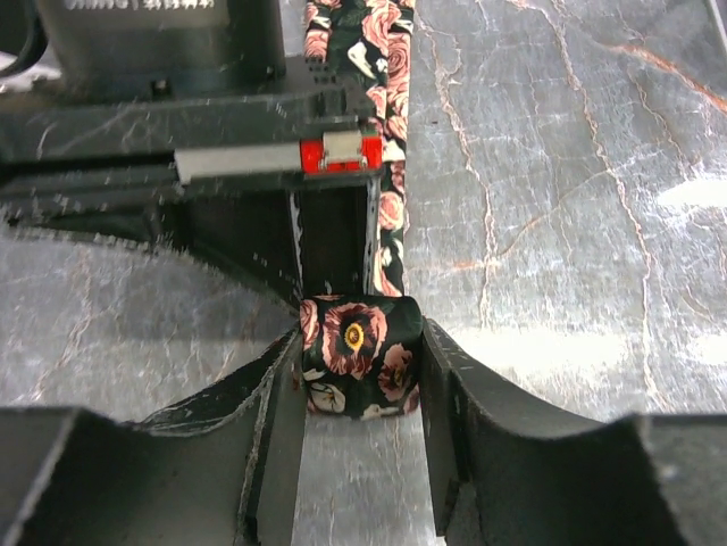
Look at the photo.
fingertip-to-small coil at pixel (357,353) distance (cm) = 1.4
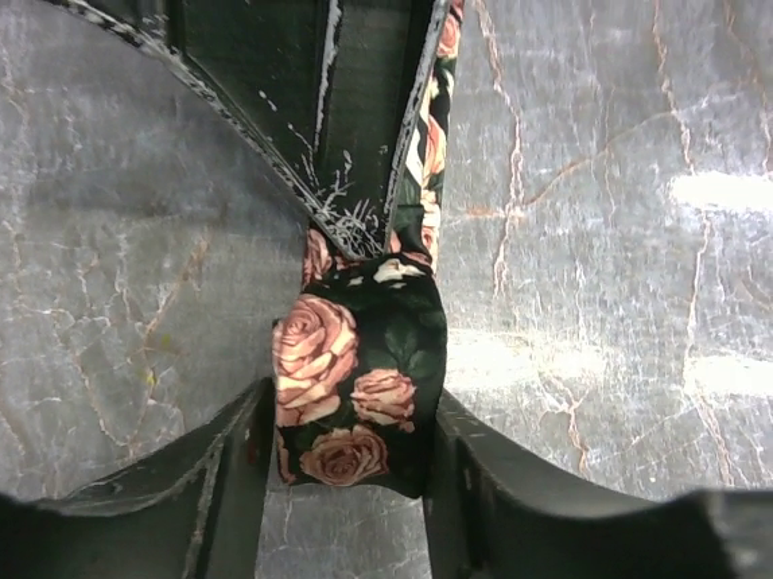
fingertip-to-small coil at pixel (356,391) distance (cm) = 2.8
